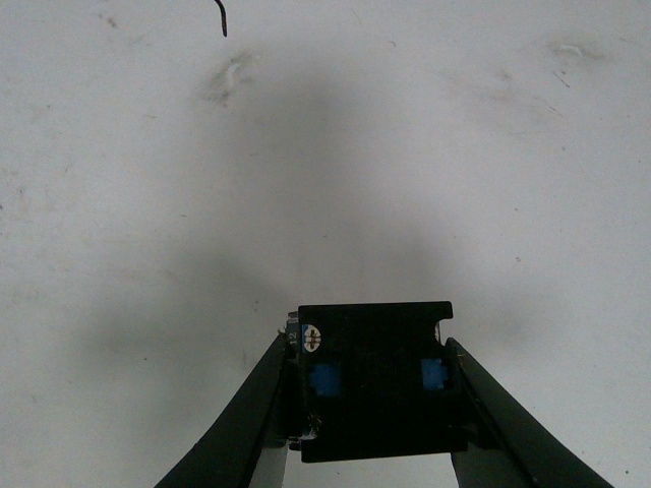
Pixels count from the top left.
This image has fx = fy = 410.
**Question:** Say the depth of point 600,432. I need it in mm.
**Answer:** About 157mm.

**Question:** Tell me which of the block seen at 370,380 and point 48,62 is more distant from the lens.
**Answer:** Point 48,62.

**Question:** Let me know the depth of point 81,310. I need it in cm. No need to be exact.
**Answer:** About 15cm.

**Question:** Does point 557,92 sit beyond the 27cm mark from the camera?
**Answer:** No.

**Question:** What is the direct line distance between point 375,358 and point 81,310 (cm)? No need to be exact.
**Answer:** About 13cm.

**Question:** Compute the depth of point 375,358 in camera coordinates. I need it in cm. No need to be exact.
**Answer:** About 8cm.

